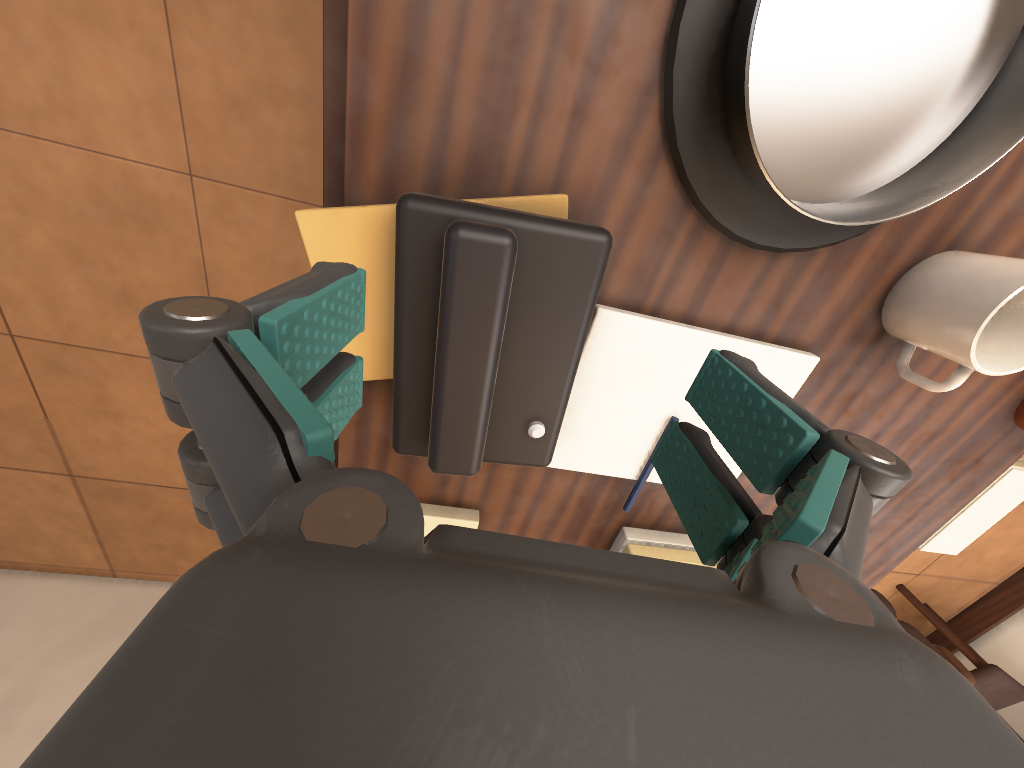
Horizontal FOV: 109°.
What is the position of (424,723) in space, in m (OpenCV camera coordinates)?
(-0.006, 0.022, 0.024)

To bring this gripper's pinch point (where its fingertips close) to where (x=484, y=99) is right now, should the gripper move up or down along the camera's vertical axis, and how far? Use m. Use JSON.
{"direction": "up", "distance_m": 0.235}

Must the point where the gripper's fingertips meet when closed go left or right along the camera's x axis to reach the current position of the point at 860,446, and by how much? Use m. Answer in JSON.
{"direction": "right", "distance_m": 0.070}

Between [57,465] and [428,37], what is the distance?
2.109 metres

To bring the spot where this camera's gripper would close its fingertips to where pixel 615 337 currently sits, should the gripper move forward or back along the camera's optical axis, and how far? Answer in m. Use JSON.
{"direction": "forward", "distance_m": 0.271}

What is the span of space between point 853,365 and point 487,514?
516 millimetres

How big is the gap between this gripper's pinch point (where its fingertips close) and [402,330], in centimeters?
22.9

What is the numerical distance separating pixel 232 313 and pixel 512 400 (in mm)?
308

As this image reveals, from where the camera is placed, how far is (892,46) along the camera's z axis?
0.954 feet

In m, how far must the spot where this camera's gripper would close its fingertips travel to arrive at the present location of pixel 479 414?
0.211

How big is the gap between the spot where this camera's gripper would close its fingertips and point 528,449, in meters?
0.283

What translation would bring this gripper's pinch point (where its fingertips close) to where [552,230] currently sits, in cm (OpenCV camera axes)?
(2.7, -12.1, 16.7)

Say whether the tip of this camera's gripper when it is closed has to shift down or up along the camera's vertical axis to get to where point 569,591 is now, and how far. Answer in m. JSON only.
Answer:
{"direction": "down", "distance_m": 0.022}

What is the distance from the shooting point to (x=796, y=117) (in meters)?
0.310

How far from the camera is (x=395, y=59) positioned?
0.957 ft

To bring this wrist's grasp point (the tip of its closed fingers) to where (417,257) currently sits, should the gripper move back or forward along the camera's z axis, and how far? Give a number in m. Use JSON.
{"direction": "forward", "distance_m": 0.170}

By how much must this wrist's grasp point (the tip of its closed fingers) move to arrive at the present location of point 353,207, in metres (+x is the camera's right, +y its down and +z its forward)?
(-0.143, -0.151, 0.191)

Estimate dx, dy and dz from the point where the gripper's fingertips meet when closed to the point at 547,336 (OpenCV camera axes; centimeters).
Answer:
(2.7, -4.1, 21.0)

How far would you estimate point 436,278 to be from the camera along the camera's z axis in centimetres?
30.8

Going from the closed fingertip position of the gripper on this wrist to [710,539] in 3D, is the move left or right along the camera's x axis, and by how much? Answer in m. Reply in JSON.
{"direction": "right", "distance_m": 0.052}
